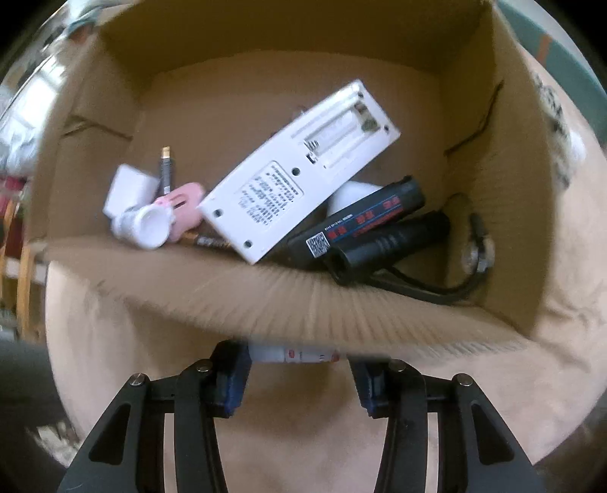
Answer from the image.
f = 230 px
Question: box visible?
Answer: yep

